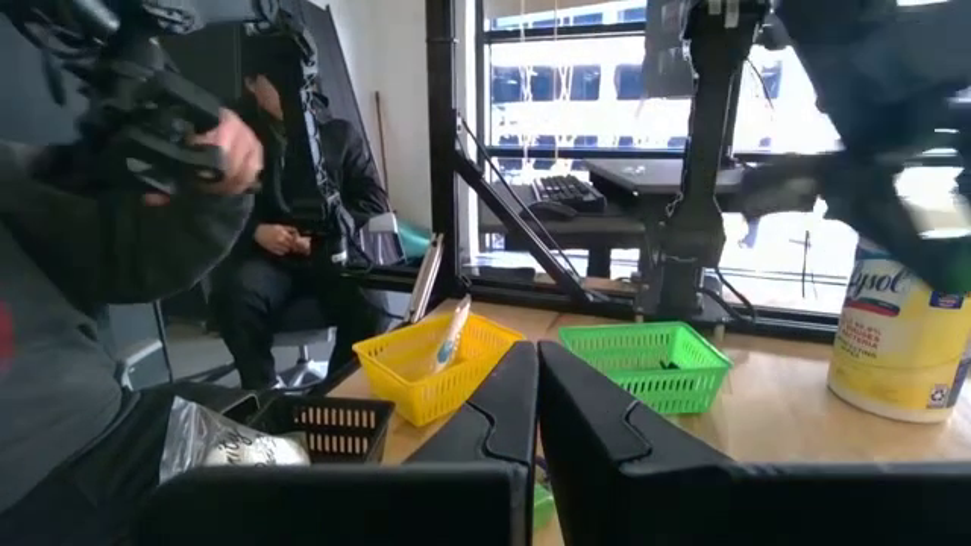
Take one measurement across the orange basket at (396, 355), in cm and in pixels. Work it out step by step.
True size: about 16.4 cm
Opposite edges: (373, 390), (523, 337)
Apparent size = sqrt((523 - 373)^2 + (390 - 337)^2) = 159 px
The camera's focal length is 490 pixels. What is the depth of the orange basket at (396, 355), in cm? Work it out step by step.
Depth = focal length * true size / apparent size = 490 * 16.4 / 159 = 50.5 cm
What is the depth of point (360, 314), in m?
1.59
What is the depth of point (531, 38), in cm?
330.4
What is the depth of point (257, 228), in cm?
155.3
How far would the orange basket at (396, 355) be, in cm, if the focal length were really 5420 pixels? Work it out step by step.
Depth = focal length * true size / apparent size = 5420 * 16.4 / 159 = 559.0 cm
